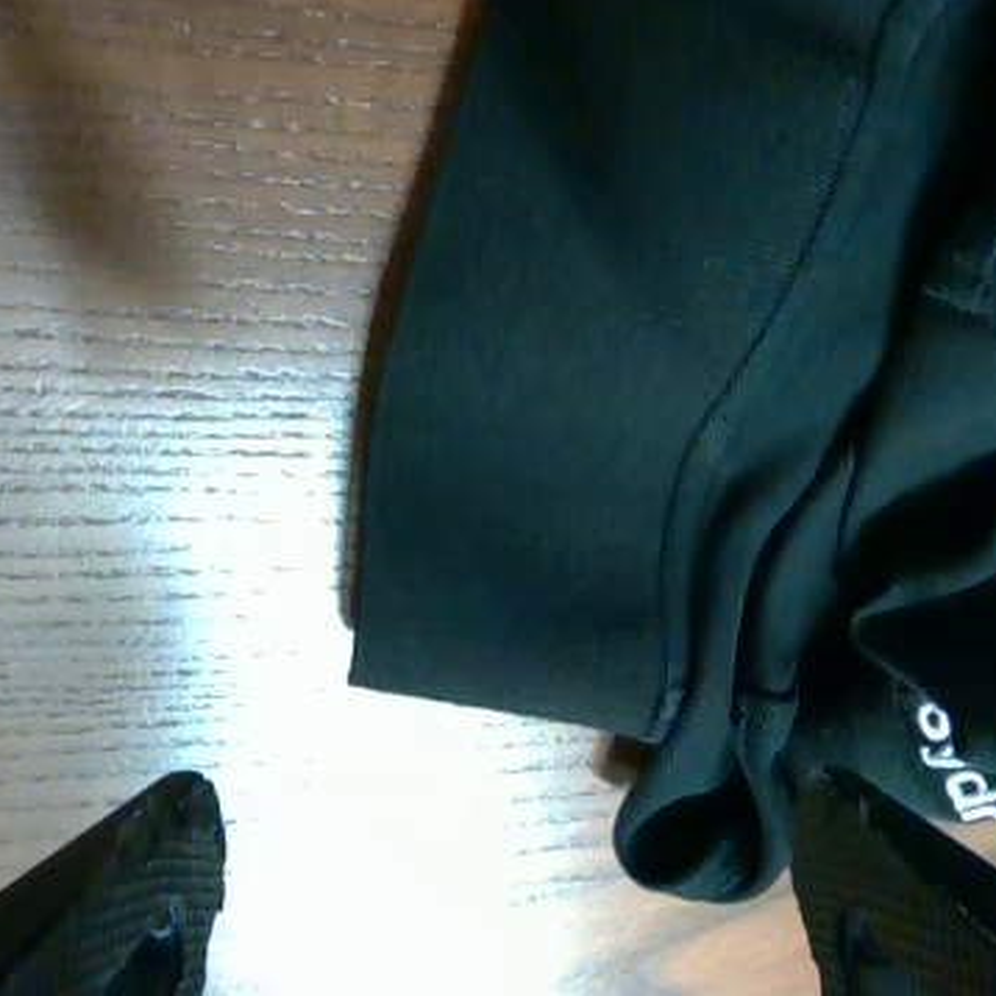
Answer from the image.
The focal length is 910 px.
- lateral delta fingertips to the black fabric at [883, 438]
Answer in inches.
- 2.6 inches right.
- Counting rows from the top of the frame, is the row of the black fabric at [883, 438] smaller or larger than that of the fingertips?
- Smaller.
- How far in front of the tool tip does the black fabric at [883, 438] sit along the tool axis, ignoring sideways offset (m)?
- Roughly 0.074 meters.
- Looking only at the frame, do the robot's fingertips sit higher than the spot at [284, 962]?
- Yes.
